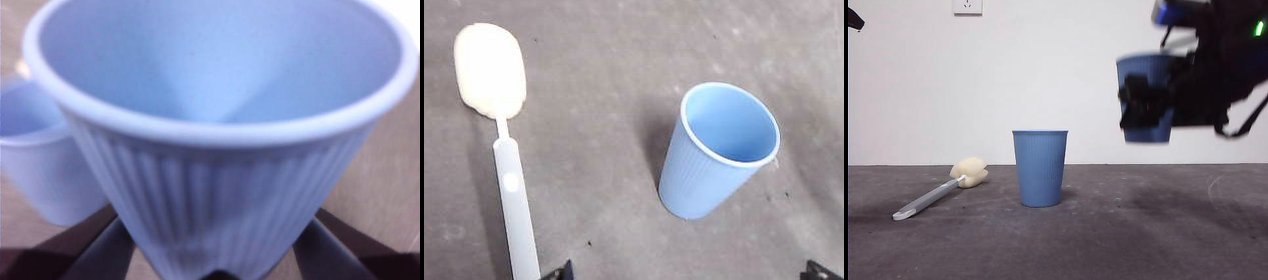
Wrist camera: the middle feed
How far are you from the cup brush located at (504, 176)? Measure from the fingertips. Measure in cm. Roughly is fine. Answer: 27 centimeters
